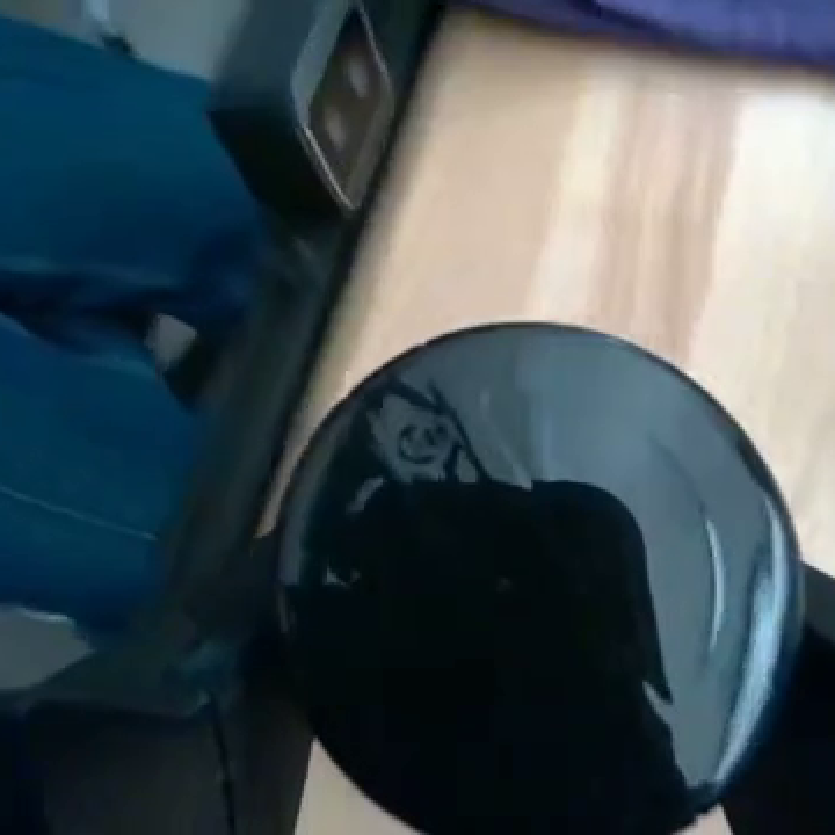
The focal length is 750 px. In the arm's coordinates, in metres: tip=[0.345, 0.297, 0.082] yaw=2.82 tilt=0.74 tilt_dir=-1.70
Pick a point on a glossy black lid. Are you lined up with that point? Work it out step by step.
Glossy black lid: pixel (525, 569)
Spot straight below the gripper: (492, 544)
Error right in the image ≈ 0.006 m
Error up in the image ≈ -0.011 m
Image right, in the arm's axes = (cos(yaw), sin(yaw)) = (cos(2.82), sin(2.82)) = (-0.949, 0.316)
Image up, in the arm's axes = (-sin(yaw), cos(yaw)) = (-0.316, -0.949)
Move = error right × image right + error up × image up = 0.006 × (-0.949, 0.316) + (-0.011) × (-0.316, -0.949) = (-0.002, 0.012) m
New position = tip + move = (0.345, 0.297) + (-0.002, 0.012) = (0.343, 0.309) m
Distance to move = √((-0.002)² + 0.012²) = 0.012 m
Lined up (within 0.02 m)? 0.012 < 0.02, so yes
